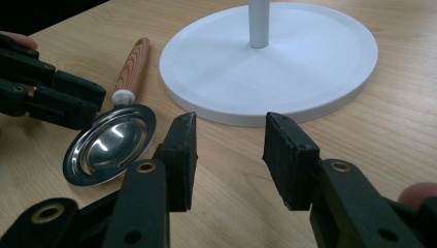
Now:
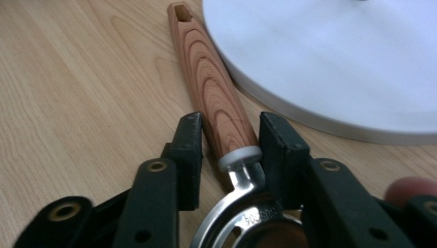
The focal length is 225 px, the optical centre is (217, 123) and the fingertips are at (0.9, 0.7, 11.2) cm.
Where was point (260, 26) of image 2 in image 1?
[196, 71]
